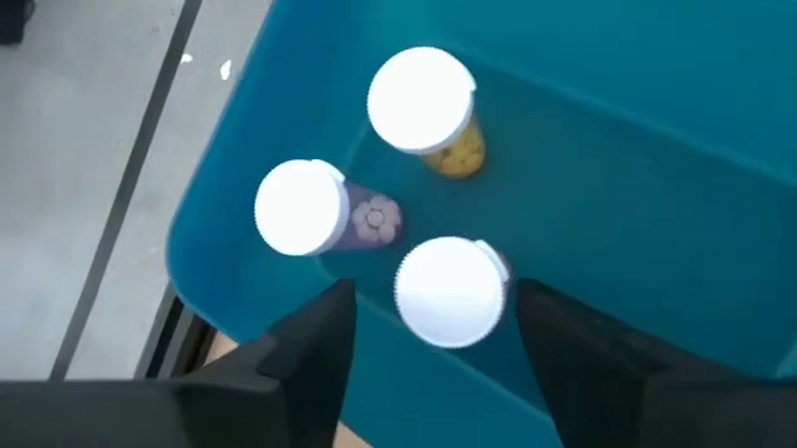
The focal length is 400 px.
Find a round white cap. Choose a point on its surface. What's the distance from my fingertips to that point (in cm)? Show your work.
Where the fingertips would meet: at (439, 298), depth ≈ 11.0 cm
Round white cap: at (303, 197), depth ≈ 10.5 cm
Ahead = object depth - fingertip depth = 10.5 - 11.0 = -0.5 cm
Right of the fingertips ≈ -3.6 cm
Down from the fingertips ≈ -2.7 cm
Total distance = sqrt(ahead^2 + right^2 + down^2) = sqrt((-0.5)^2 + (-3.6)^2 + (-2.7)^2) = 4.5 cm
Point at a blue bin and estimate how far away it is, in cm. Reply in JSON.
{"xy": [629, 197], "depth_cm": 13.9}
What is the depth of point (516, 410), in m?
0.14
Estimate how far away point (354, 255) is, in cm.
16.8
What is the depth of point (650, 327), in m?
0.14
